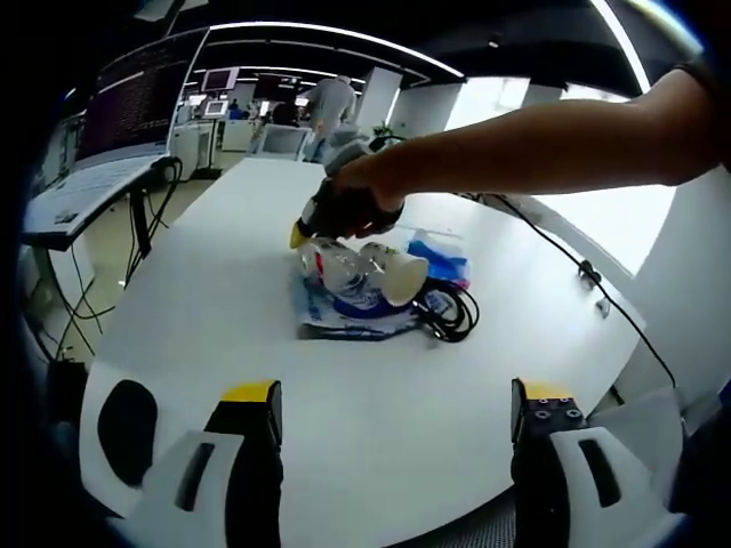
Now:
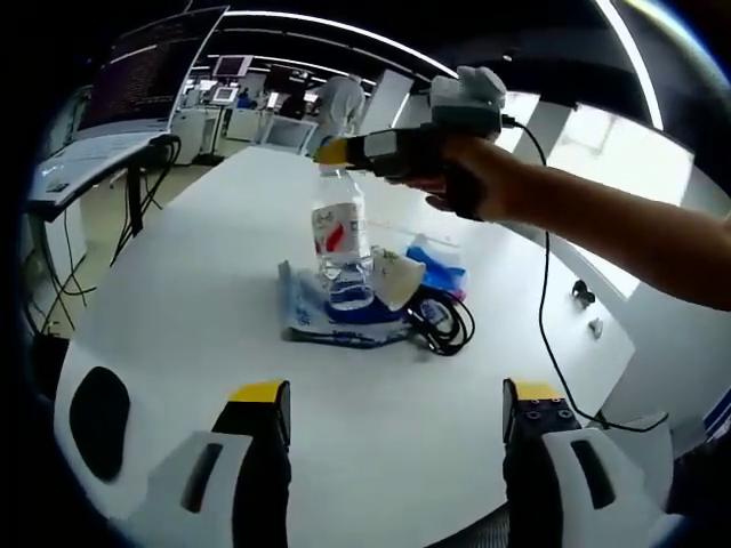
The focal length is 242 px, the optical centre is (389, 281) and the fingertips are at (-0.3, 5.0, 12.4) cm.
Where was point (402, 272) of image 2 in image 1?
[404, 266]
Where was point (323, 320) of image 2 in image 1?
[335, 316]
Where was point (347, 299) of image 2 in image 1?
[356, 296]
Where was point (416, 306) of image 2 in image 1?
[421, 298]
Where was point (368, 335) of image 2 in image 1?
[377, 327]
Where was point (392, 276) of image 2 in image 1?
[393, 273]
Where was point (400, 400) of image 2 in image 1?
[407, 388]
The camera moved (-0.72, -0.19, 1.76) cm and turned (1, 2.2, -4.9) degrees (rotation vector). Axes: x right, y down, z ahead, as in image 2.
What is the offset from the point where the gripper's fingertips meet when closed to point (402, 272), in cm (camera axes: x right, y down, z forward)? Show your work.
Same point in image 1: (404, 266)
Lens distortion: small
Without the rotation = (404, 266) rotated by (-1, -2.2, 4.9) degrees = (396, 271)
Shift in x = 396 - 402 = -6 px, too small to triangulate
Depth ≈ 28.5 cm
Right of the camera = (x - centre x) × depth / focal length = (402 - 389) × 28.5 / 242 = 1.5 cm
Down from the camera = (y - centre y) × depth / focal length = (272 - 281) × 28.5 / 242 = -1.1 cm
From the fingertips = (right, down, depth) - fingertips = (1.5, -1.1, 28.5) - (-0.3, 5.0, 12.4) = (1.8, -6.1, 16.1) cm
If I closed now, would that point be between the fingertips? no
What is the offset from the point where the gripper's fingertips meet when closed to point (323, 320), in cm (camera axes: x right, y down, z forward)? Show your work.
Same point in image 1: (335, 316)
Lens distortion: small
Without the rotation = (335, 316) rotated by (-1, -2.2, 4.9) degrees = (322, 315)
Shift in y = 315 - 320 = -5 px, too small to triangulate
Depth ≈ 25.6 cm
Right of the camera ≈ -7.2 cm
Down from the camera ≈ 4.2 cm
From the fingertips = (right, down, depth) - fingertips = (-7.2, 4.2, 25.6) - (-0.3, 5.0, 12.4) = (-6.9, -0.8, 13.2) cm
If I closed now, would that point be between the fingertips? no
